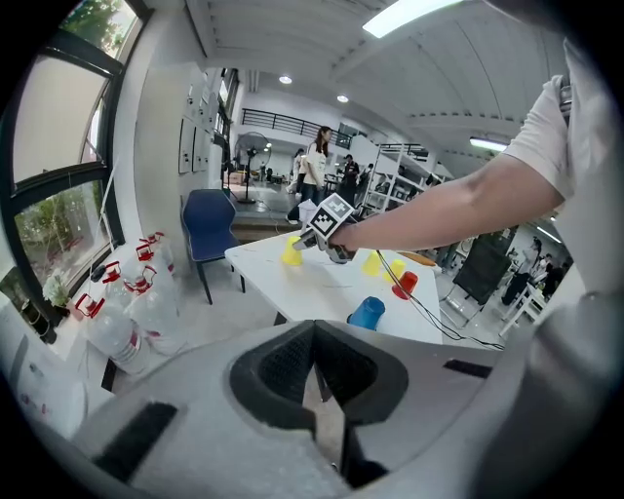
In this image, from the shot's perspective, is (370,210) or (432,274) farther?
(370,210)

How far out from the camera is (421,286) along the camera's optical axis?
1.685 feet

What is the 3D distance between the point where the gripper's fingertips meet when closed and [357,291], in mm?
350

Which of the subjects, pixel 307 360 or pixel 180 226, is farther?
pixel 180 226

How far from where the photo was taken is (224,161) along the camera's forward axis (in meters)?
2.612

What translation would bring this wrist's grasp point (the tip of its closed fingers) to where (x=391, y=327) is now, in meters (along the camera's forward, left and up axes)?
(0.211, -0.193, -0.147)

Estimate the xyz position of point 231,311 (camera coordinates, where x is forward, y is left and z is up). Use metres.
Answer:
(1.047, 0.645, -0.502)

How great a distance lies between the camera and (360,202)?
3105 millimetres

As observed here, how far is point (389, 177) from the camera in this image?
2.497m

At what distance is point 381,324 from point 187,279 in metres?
1.621

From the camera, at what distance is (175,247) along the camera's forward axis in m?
1.015

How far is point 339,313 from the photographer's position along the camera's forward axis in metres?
0.343

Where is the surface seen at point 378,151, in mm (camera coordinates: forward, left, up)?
(2528, -1361, 1993)

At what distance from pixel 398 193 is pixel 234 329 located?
352.3 cm

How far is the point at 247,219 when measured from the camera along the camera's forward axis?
2254 millimetres

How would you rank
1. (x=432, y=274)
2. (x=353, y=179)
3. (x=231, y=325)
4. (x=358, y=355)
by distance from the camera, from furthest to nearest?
(x=353, y=179) > (x=231, y=325) > (x=432, y=274) > (x=358, y=355)

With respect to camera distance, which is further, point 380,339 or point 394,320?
point 394,320

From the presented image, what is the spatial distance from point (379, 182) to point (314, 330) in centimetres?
339.3

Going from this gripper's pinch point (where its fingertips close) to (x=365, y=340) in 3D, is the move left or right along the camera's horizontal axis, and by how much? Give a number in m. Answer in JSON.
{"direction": "right", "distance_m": 0.022}

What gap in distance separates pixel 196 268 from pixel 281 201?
2884mm

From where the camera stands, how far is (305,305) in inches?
13.65

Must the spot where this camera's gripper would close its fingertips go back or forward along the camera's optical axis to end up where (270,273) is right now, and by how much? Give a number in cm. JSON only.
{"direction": "forward", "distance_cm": 31.6}

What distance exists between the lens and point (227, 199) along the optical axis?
1.175 m

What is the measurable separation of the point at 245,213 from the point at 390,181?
8.957 feet

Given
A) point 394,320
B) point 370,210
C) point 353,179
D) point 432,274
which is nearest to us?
point 394,320

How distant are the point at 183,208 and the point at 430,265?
2882mm

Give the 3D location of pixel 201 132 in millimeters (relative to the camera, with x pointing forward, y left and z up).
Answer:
(1001, 1078, 1145)
